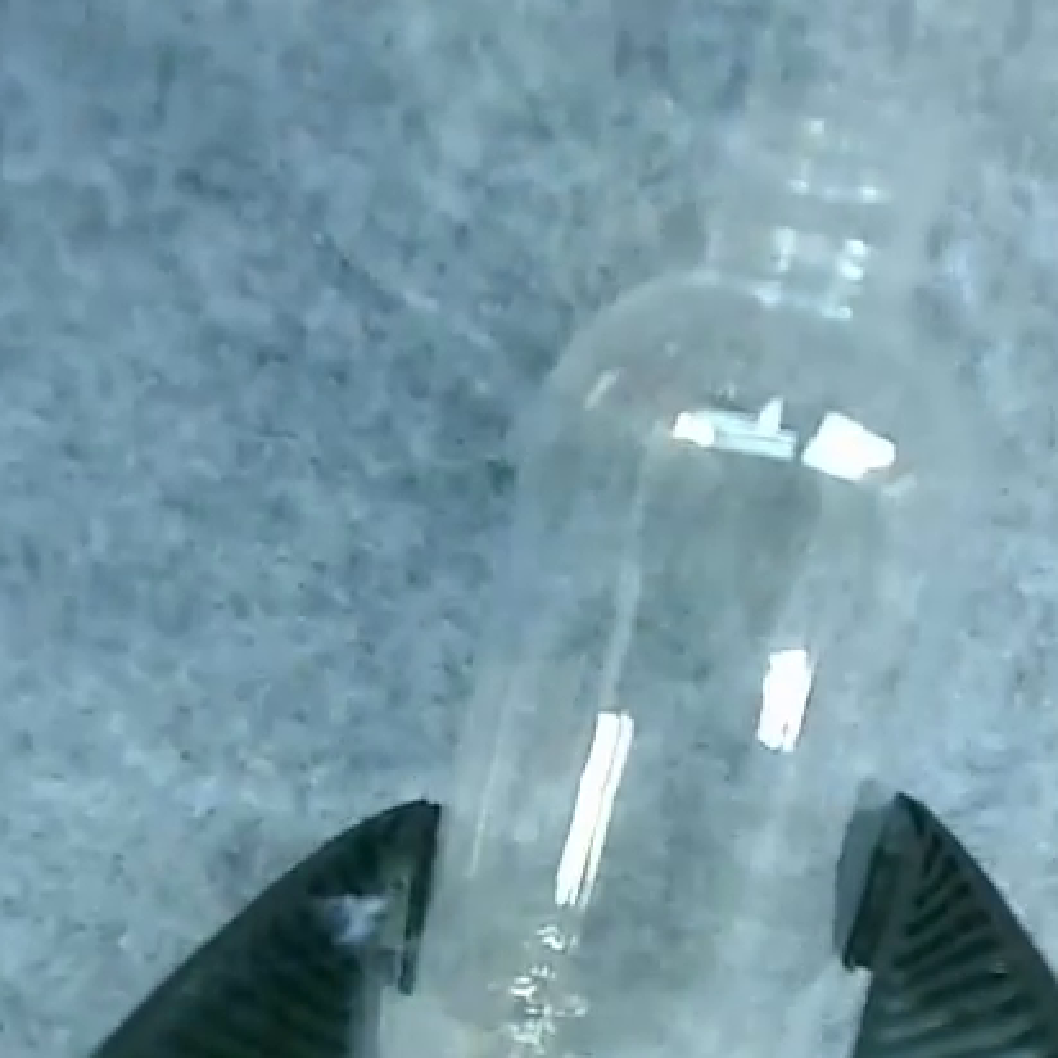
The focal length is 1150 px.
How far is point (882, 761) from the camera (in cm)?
13.2
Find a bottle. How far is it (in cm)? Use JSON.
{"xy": [748, 450], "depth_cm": 11.7}
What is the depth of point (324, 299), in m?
0.117
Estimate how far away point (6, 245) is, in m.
0.114
